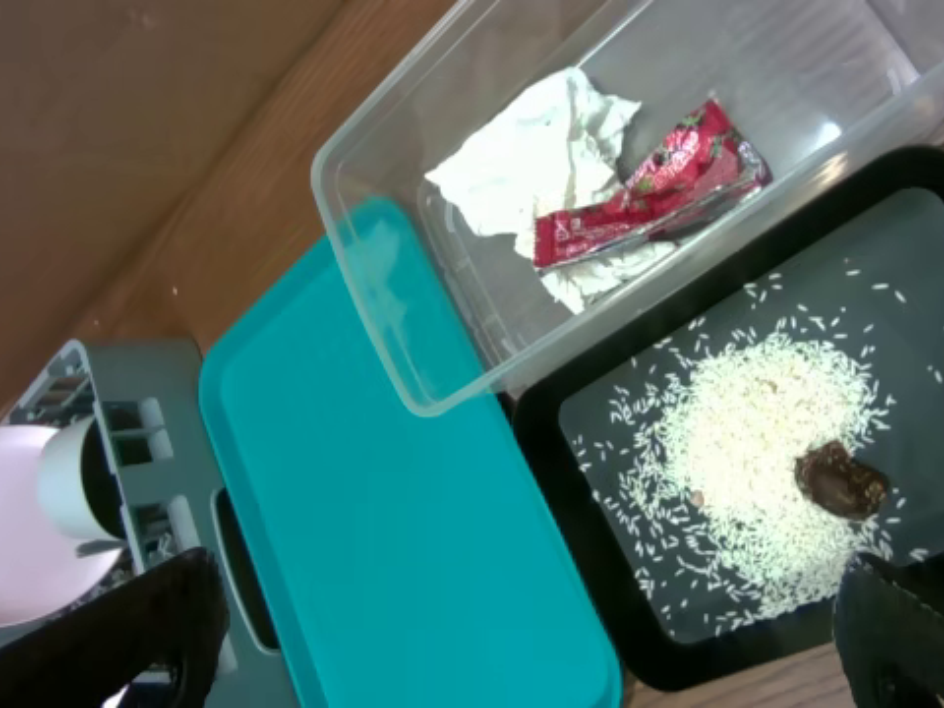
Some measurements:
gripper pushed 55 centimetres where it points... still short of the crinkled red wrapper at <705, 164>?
Nope.

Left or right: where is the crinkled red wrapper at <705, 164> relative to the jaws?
right

